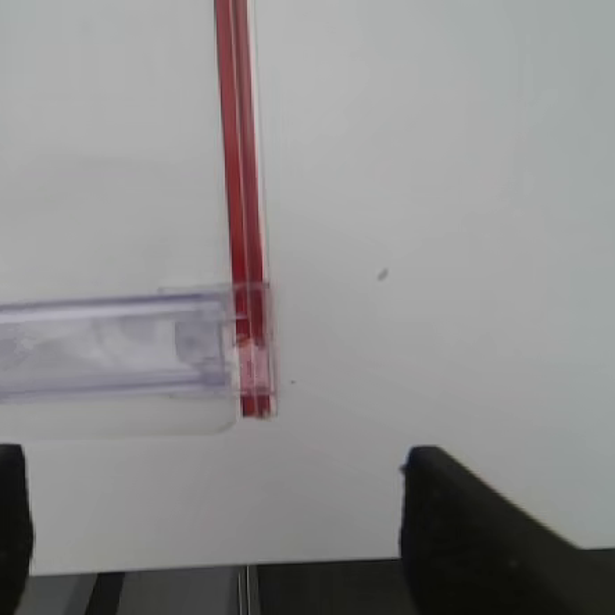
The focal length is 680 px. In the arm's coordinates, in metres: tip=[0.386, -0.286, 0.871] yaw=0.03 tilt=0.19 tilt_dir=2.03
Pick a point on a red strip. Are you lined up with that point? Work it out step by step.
Red strip: at (233, 38)
Spot straight below the gripper: (240, 343)
Offset right in the image ≈ -0.003 m
Offset up in the image ≈ 0.096 m
Image right, in the arm's axes = (cos(yaw), sin(yaw)) = (cos(0.03), sin(0.03)) = (1.000, 0.030)
Image up, in the arm's axes = (-sin(yaw), cos(yaw)) = (-0.030, 1.000)
Move = offset right × image right + offset up × image up = -0.003 × (1.000, 0.030) + 0.096 × (-0.030, 1.000) = (-0.006, 0.096) m
Target = tip + move = (0.386, -0.286) + (-0.006, 0.096) = (0.380, -0.190) m
Length of the move = √((-0.006)² + 0.096²) = 0.096 m
Lined up (within 0.02 m)? 0.096 ≥ 0.02, so no
